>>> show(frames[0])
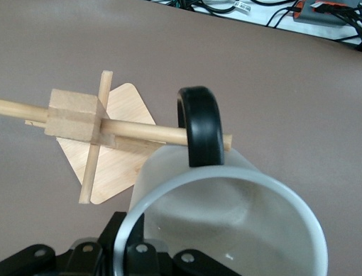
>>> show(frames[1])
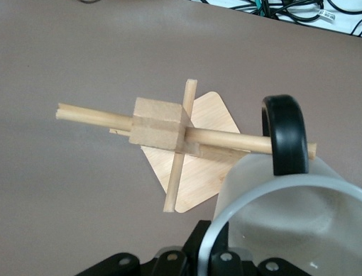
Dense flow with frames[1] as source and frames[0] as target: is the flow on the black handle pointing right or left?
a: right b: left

b

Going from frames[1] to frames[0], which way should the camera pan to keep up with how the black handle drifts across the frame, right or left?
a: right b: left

b

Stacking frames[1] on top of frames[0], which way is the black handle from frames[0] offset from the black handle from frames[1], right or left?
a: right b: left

b

